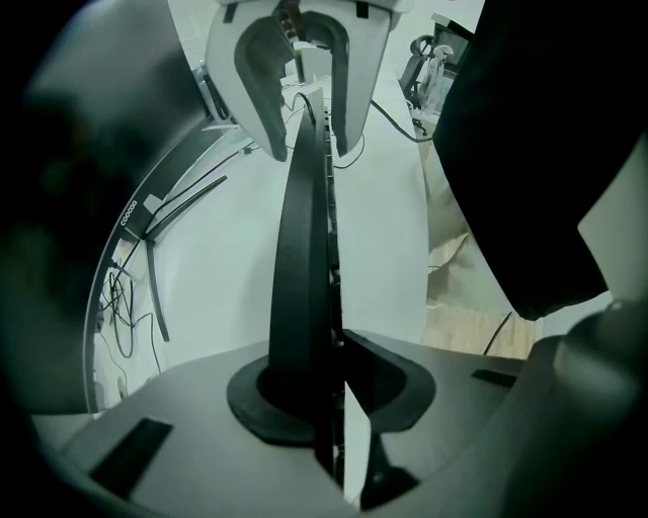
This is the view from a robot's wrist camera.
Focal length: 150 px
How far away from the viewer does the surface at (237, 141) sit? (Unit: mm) 352 mm
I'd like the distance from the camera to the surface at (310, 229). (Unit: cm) 7.4 cm
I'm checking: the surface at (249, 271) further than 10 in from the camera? no
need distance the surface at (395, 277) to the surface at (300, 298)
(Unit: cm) 14.3 cm
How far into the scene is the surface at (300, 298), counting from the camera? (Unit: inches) 2.4 in
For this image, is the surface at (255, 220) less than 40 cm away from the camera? yes
